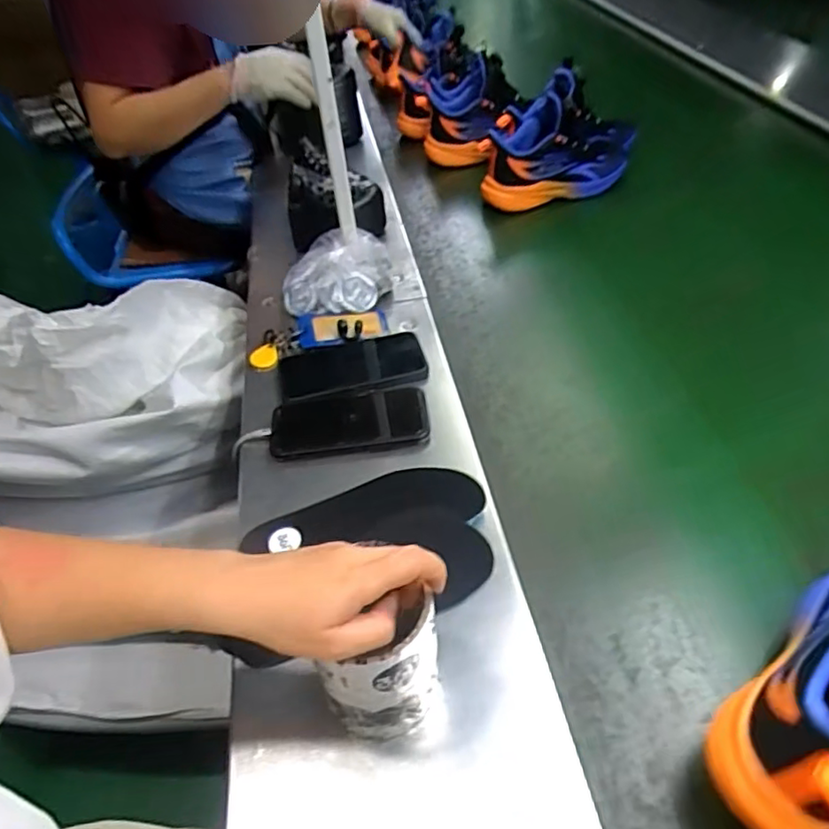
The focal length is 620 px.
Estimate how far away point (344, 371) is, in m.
0.70
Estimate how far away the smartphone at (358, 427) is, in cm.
64.3
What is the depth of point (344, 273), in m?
0.78
